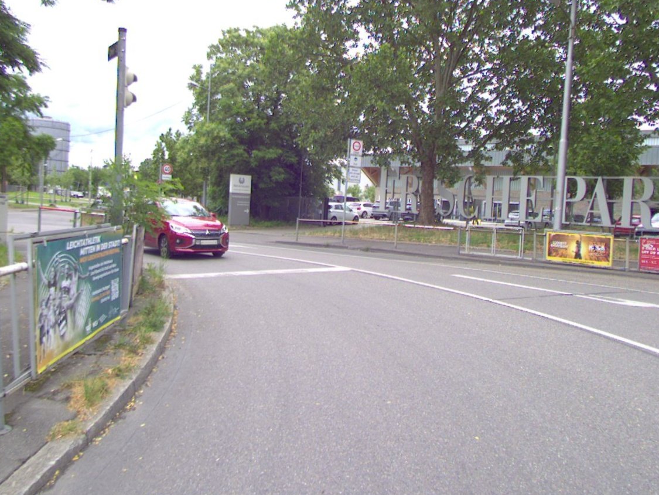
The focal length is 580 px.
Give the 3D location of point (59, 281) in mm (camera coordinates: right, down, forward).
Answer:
(-2016, 242, 4225)

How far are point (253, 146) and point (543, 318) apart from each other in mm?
36782

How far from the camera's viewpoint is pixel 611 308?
877 cm

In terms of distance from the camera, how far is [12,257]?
12.1 feet

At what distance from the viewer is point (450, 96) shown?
25507 millimetres

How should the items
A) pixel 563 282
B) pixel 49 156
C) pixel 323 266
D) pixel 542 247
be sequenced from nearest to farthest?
pixel 563 282
pixel 323 266
pixel 542 247
pixel 49 156

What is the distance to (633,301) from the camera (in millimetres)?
9617

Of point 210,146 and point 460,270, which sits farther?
point 210,146

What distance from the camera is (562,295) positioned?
31.9ft

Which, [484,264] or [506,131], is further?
[506,131]

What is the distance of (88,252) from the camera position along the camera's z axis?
4777 mm

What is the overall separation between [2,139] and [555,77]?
158ft

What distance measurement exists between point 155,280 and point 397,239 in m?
14.2

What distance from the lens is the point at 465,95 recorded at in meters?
27.2

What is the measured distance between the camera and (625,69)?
2014 centimetres

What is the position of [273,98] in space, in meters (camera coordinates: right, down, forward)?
(-3.79, -9.54, 38.21)

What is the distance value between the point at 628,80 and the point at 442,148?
290 inches

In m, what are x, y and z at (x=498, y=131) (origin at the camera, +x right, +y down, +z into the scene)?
(8.50, -5.68, 29.88)

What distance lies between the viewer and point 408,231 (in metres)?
26.6

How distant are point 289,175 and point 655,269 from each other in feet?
84.2

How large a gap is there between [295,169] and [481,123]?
22.0 m

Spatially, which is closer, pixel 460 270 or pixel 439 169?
pixel 460 270

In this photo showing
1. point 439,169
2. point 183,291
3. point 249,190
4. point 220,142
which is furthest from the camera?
point 249,190
